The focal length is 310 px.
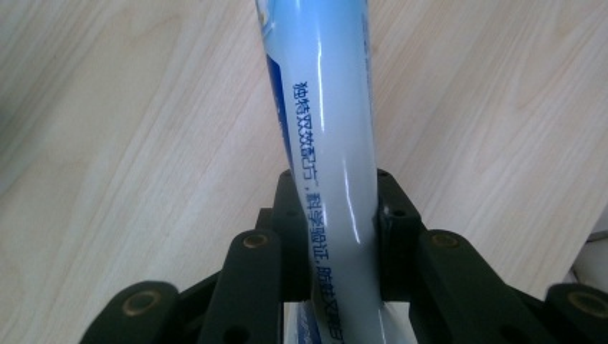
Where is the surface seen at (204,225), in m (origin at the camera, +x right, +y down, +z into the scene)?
(-0.048, 0.026, 0.150)

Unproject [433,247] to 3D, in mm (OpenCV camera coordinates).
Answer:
(30, 17, 70)

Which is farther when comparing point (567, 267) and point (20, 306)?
point (567, 267)

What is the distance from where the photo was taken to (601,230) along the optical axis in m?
0.171

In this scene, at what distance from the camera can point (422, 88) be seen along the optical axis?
0.159m

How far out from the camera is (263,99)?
151mm

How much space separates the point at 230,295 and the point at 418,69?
0.481ft

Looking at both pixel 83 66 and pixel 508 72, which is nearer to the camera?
pixel 83 66

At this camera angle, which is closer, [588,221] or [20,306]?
[20,306]

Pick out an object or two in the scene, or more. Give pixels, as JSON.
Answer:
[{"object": "tube", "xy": [327, 122]}]

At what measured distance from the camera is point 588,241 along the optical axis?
0.170 m

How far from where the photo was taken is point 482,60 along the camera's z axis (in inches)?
6.36

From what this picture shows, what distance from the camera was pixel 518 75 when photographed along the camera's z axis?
0.163 meters

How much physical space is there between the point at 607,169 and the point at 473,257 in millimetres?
168

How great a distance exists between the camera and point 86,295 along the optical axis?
0.146 meters

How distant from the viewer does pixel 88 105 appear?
0.468 ft

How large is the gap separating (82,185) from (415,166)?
161 mm
